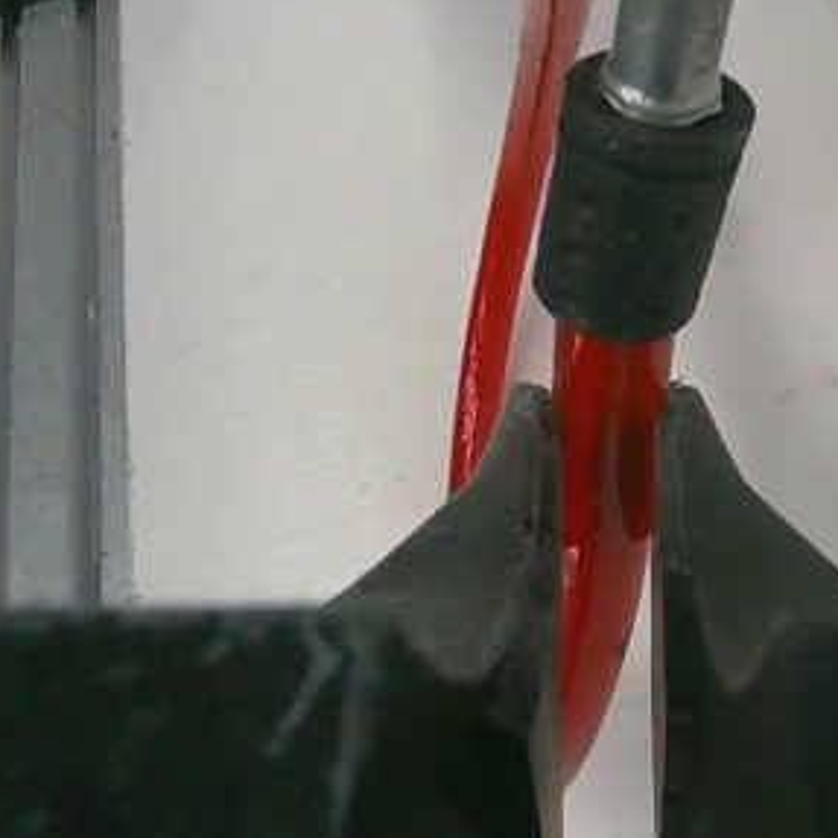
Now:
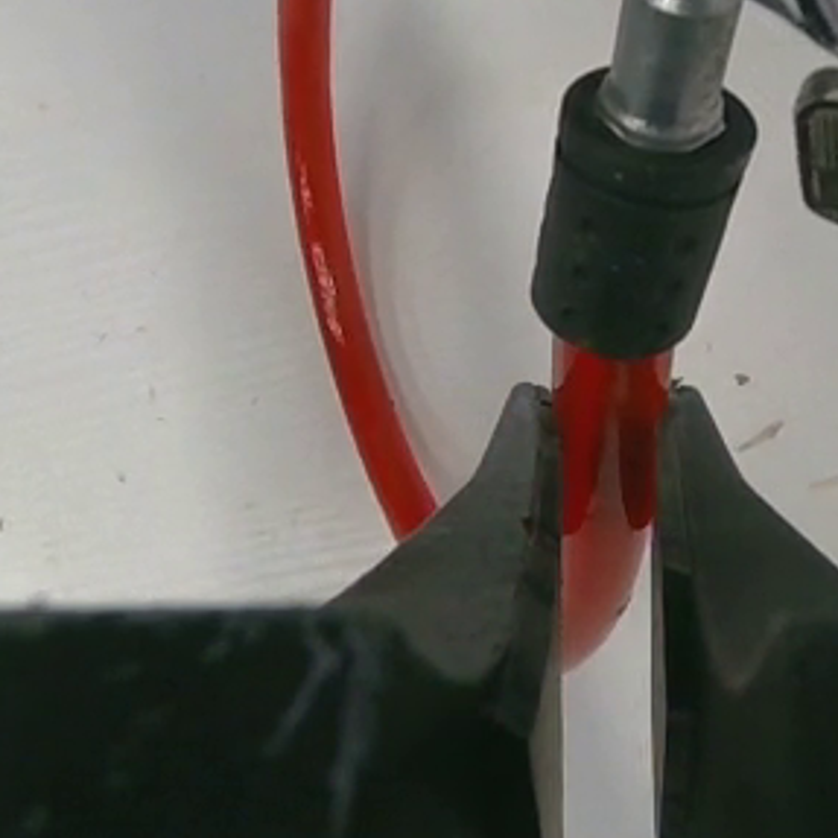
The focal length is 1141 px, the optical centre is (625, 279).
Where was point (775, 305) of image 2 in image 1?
out of view
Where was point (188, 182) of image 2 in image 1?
[438, 339]
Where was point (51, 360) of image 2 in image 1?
[322, 510]
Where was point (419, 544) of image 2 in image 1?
on the gripper
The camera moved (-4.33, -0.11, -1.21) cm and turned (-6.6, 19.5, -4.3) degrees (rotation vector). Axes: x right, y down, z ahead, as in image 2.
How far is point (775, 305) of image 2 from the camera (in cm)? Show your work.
In image 1: out of view, so can't triangulate
Estimated depth: about 32.3 cm
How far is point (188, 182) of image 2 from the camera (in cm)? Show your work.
In image 1: (438, 339)
Lens distortion: small
Corrected for the turn = (438, 339) rotated by (6.6, -19.5, 4.3) degrees = (-3, 173)
Shift in x = -3 - 188 = -191 px
Pixels from centre = -3 - 625 = -628 px
Depth = (focal length * move right - pixels from centre * move ahead) / shift = (1141 * (-4.33) - (-628) * (-1.21)) / (-191) = (-4940.53 - 759.88) / (-191) = -5700.41 / (-191) = 29.8 cm
